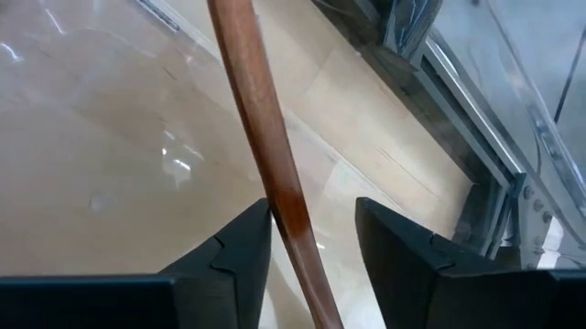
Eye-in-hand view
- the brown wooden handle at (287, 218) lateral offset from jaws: 1 centimeter to the left.
